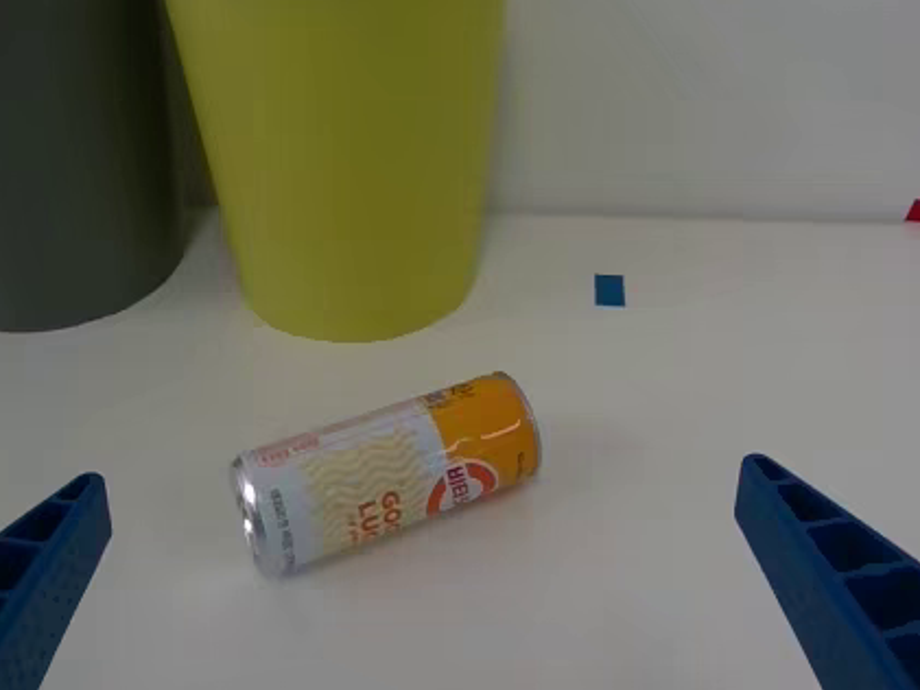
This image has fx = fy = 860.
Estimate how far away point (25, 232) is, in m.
0.501
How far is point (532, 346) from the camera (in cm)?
51.4
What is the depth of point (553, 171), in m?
0.646
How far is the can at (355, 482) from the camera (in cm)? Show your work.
Actual size ≈ 13.3 cm
Edges: (243, 520), (533, 423)
Apparent size = √((533 - 243)² + (520 - 423)²) = 306 px
Distance = focal length · actual size / apparent size = 860 · 13.3 / 306 = 37.4 cm
